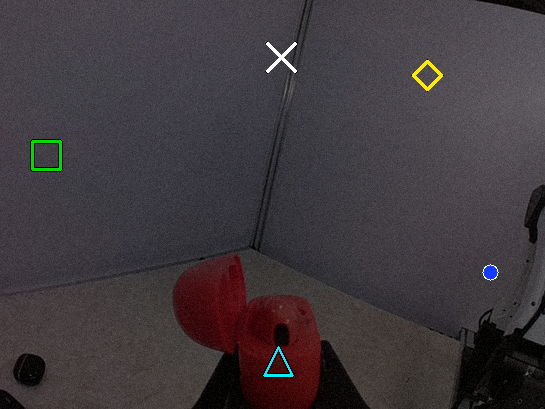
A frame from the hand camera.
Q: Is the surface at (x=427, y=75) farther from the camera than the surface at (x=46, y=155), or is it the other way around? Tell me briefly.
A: The surface at (x=427, y=75), I'd say.
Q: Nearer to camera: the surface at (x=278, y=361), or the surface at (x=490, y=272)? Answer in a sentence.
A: It's the surface at (x=278, y=361).
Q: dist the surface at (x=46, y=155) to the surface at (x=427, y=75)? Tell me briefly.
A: Roughly 93.5 centimeters.
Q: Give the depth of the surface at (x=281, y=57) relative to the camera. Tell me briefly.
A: Close to 90.2 centimeters.
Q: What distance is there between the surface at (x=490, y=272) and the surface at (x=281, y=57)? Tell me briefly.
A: Estimated: 89.4 centimeters.
